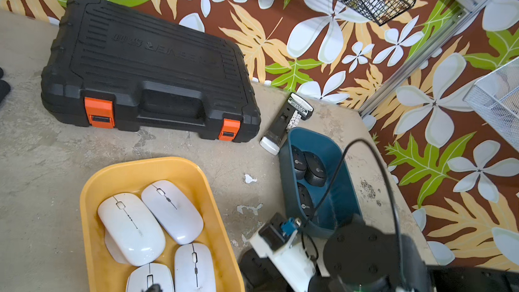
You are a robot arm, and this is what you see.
> Relative to the white mice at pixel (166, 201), is the blue bin at pixel (340, 207) closer to or farther from the camera?
farther
> Ignoring horizontal offset, is the white mice down or up from the white mouse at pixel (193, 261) in the frame?
up
> Is the blue bin at pixel (340, 207) positioned on the right or on the left of the white mice, as seen in the image?
right
